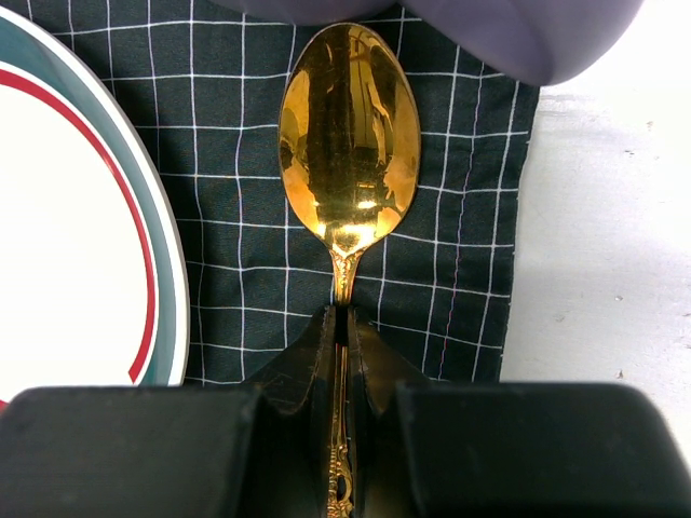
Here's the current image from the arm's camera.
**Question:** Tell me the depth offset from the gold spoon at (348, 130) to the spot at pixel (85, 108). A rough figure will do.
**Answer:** 3 centimeters

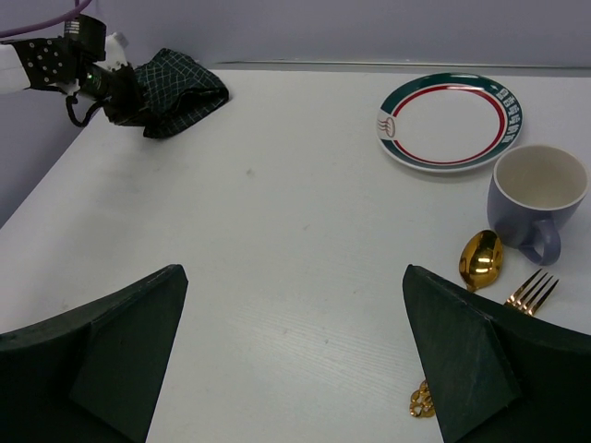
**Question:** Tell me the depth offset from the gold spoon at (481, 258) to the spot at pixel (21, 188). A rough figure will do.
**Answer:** 37 centimeters

